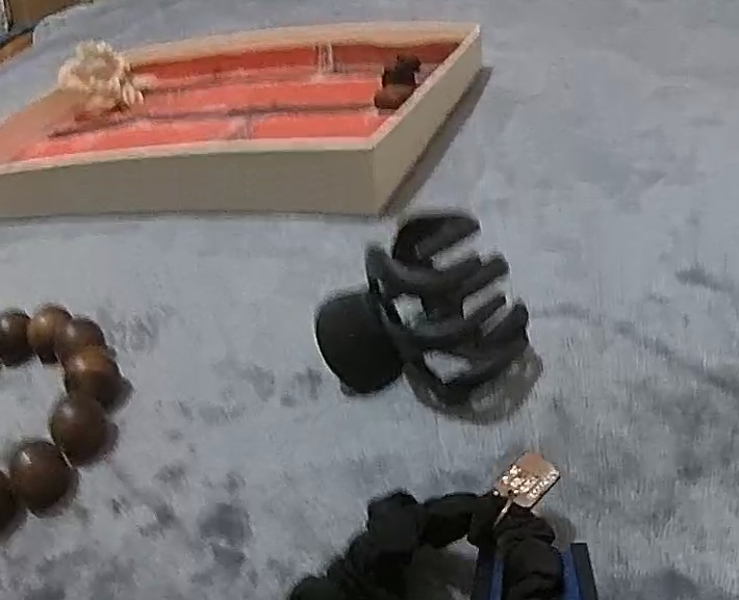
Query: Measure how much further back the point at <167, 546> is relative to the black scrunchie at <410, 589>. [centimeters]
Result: 2.6 centimeters more distance.
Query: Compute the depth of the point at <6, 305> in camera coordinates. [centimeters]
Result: Around 25.7 centimeters.
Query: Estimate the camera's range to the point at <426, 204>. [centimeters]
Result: Around 27.3 centimeters.
